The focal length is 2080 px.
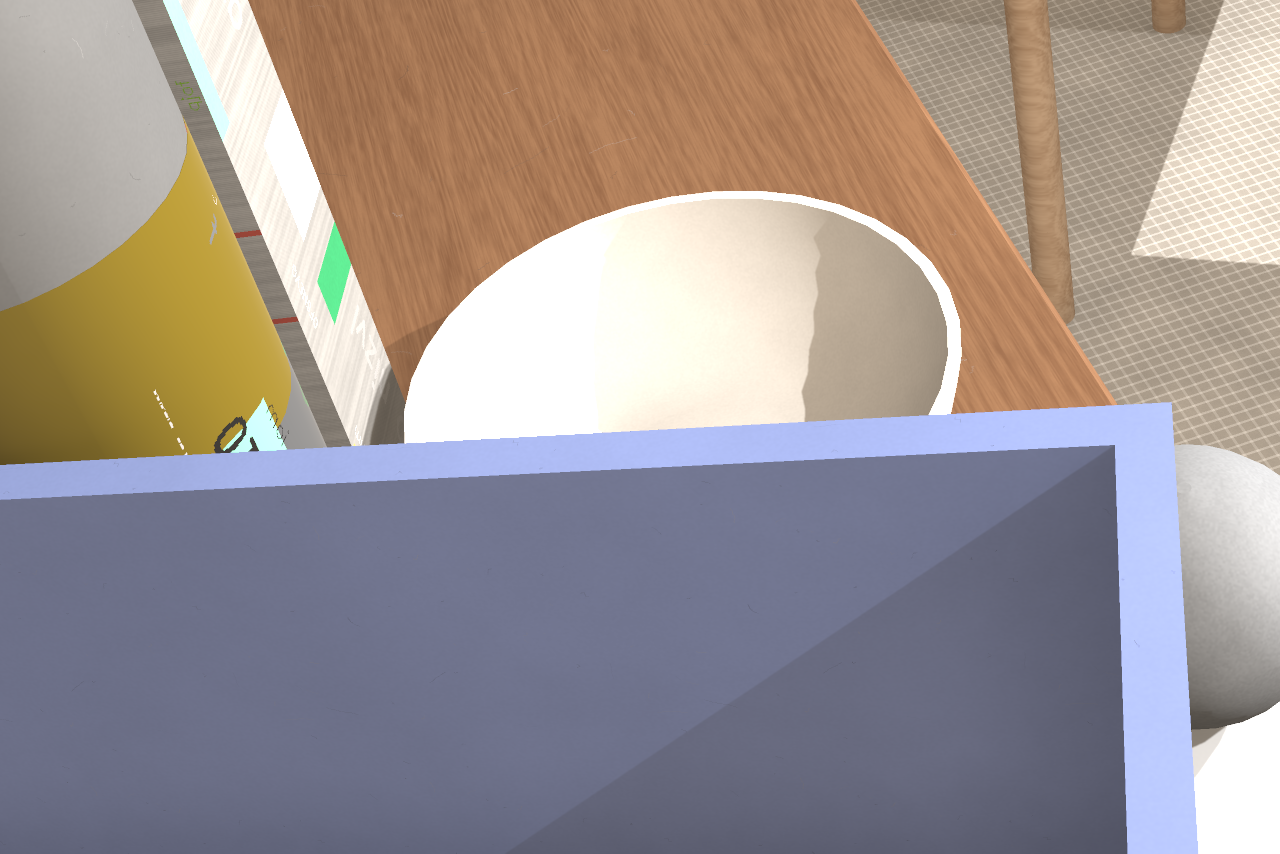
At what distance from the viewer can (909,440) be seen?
332mm

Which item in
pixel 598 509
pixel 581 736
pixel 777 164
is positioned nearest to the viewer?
pixel 598 509

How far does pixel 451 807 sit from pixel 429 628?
0.184 ft

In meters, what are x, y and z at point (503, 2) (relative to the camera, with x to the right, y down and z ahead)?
(-0.046, -0.142, 0.696)

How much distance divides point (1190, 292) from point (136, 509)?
1.279m

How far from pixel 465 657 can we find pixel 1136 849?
0.149m

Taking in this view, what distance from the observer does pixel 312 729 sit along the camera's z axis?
1.330 ft

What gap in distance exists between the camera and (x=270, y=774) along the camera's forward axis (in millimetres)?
418

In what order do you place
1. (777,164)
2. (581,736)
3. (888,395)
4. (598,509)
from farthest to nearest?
(777,164) > (888,395) > (581,736) > (598,509)

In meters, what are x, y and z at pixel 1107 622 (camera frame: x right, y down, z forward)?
(0.079, 0.033, 0.351)

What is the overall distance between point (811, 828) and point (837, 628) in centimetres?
6.1

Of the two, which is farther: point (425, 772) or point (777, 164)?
point (777, 164)

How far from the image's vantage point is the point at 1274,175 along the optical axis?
1614mm

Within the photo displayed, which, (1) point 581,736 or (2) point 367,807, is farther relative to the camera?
(2) point 367,807

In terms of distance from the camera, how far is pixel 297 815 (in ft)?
1.402

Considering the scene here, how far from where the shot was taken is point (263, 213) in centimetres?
44.3

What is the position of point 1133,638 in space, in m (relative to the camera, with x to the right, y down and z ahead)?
(0.070, 0.030, 0.295)

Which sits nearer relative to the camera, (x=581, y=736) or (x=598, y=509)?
(x=598, y=509)

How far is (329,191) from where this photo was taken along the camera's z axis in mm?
637

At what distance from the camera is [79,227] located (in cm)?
35.7

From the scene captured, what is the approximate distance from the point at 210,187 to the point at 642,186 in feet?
0.745

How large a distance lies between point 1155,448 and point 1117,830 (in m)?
0.103

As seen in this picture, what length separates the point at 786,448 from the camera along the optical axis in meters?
0.337
